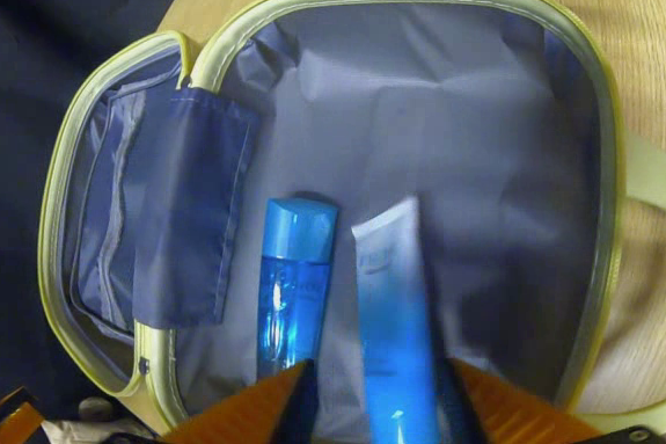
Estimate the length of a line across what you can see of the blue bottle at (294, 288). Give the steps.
Physical size: about 3.8 cm
Endpoints: (259, 285), (326, 292)
Size in the image = sqrt((326 - 259)^2 + (292 - 285)^2) = 67 px
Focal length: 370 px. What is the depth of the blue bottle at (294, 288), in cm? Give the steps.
Depth = focal length * physical size / size in the image = 370 * 3.8 / 67 = 21.0 cm
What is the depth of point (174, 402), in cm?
18.2
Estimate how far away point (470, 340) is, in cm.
17.0
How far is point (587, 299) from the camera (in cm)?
11.2
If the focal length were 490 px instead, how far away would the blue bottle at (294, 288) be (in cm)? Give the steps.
Depth = focal length * physical size / size in the image = 490 * 3.8 / 67 = 27.8 cm
